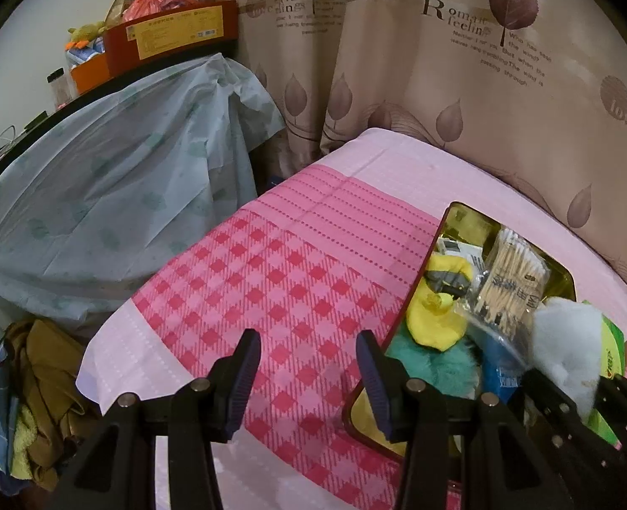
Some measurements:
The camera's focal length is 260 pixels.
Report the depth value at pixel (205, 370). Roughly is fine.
Approx. 17 centimeters

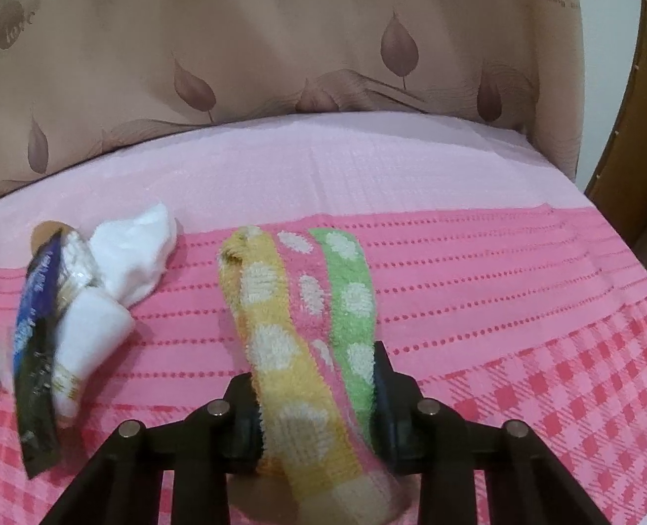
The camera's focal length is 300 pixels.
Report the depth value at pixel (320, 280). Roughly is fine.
Approx. 11 centimeters

